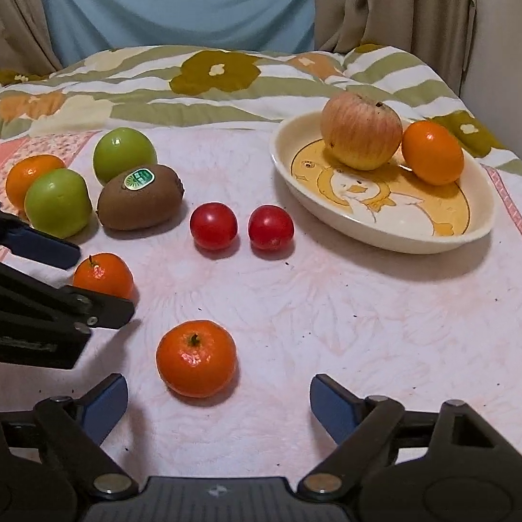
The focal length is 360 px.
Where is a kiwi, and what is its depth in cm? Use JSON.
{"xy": [145, 195], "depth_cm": 23.4}
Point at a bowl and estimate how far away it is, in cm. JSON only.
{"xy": [382, 206], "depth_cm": 24.9}
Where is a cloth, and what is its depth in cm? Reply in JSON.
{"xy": [7, 33], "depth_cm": 100.6}
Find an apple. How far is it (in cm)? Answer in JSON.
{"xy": [57, 202], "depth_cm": 22.9}
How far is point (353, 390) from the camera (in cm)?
17.3
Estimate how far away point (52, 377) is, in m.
0.188
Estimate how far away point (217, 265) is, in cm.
23.1
